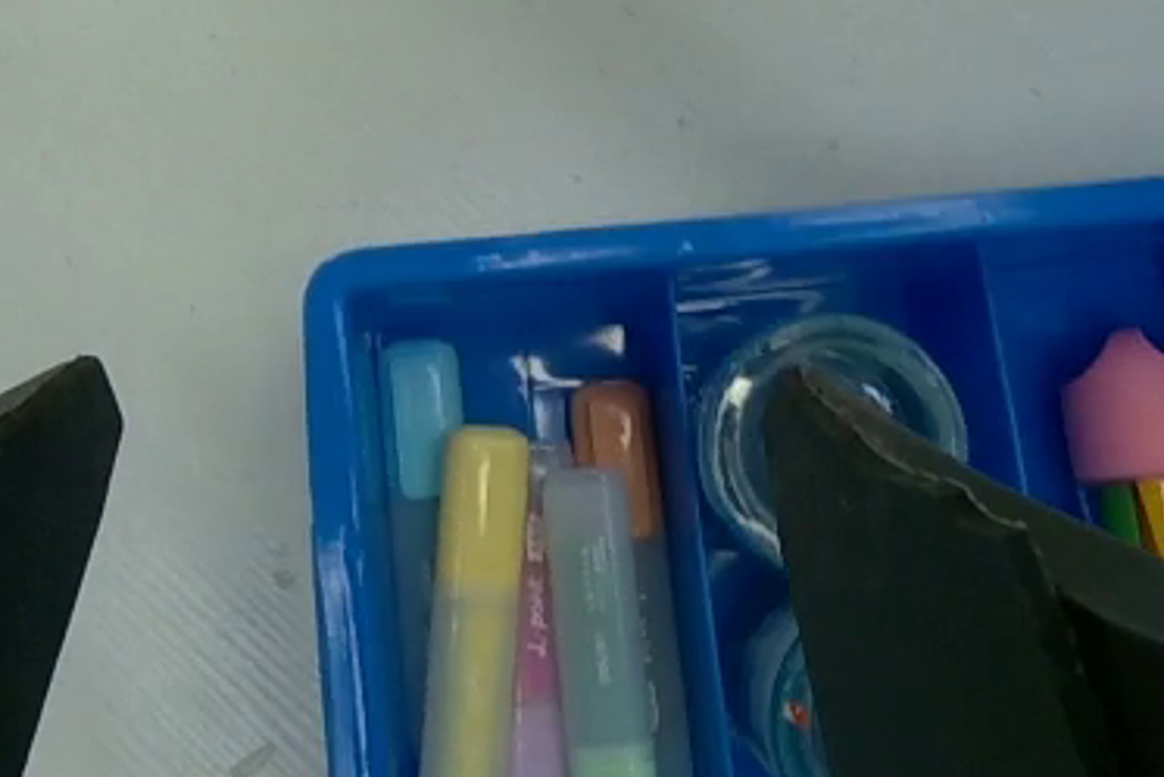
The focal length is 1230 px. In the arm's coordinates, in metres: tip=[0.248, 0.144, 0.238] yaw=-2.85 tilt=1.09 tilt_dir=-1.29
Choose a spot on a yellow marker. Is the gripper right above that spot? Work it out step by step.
Yellow marker: pixel (485, 472)
Going straight down, the gripper lands at: (450, 457)
Offset right in the image ≈ 0.009 m
Offset up in the image ≈ -0.004 m
Image right, in the arm's axes = (cos(yaw), sin(yaw)) = (cos(-2.85), sin(-2.85)) = (-0.958, -0.287)
Image up, in the arm's axes = (-sin(yaw), cos(yaw)) = (0.287, -0.958)
Move = offset right × image right + offset up × image up = 0.009 × (-0.958, -0.287) + (-0.004) × (0.287, -0.958) = (-0.010, 0.001) m
New position = tip + move = (0.248, 0.144) + (-0.010, 0.001) = (0.238, 0.145) m
Distance to move = √((-0.010)² + 0.001²) = 0.010 m
Lined up (within 0.02 m)? 0.010 < 0.02, so yes
